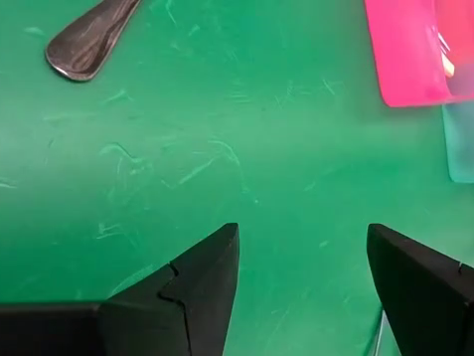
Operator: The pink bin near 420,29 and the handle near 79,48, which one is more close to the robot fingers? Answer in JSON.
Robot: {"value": "handle"}
